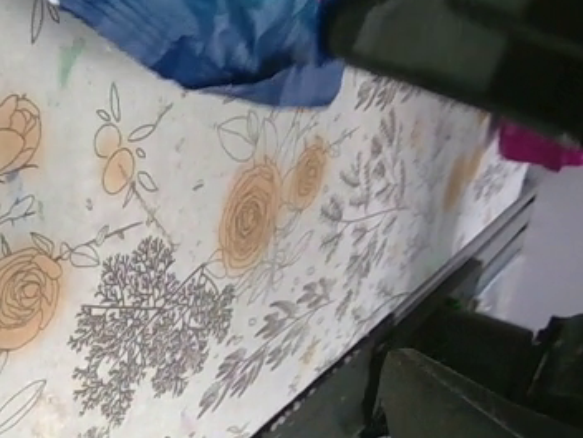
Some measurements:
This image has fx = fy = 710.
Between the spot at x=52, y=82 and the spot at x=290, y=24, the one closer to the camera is the spot at x=52, y=82.
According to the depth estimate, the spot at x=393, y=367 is 5.7 in from the camera.
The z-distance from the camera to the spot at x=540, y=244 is 30.8 in.
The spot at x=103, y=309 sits 7.6 in from the camera.
